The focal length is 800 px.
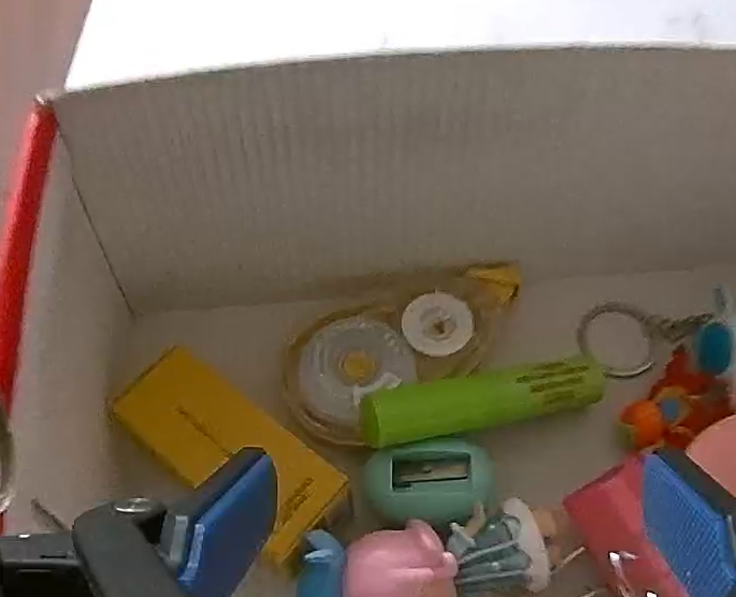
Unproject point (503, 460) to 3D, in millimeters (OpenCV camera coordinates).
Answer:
(43, 52, 253)

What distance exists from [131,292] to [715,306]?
0.681 ft

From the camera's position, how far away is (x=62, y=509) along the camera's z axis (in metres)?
0.184

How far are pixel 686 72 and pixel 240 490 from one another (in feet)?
0.557

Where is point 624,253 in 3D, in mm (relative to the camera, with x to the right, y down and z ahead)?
(92, -16, 279)

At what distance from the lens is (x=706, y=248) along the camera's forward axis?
279 mm

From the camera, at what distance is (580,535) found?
23.5 centimetres

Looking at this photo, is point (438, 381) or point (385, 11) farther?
point (385, 11)

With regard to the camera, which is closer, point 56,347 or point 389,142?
point 56,347

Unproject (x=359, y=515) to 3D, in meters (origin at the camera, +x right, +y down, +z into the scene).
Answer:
(-0.003, 0.067, 0.242)

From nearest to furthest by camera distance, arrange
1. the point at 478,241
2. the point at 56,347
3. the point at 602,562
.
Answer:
1. the point at 56,347
2. the point at 602,562
3. the point at 478,241

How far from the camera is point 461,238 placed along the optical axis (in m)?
0.266

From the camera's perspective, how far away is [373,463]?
0.238 meters

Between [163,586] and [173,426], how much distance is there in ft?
0.488

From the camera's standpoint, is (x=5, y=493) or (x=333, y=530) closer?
(x=5, y=493)

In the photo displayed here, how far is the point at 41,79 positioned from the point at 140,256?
4.545 feet

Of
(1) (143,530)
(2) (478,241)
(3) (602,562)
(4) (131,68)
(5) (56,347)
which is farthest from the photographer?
(4) (131,68)

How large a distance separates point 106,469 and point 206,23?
241 millimetres

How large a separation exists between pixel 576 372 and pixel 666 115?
0.280 feet

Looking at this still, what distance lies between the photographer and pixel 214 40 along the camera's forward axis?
37.2cm

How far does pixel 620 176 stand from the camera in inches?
9.70

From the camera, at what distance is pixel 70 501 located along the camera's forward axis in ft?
0.624

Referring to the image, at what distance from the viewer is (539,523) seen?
23.6 cm
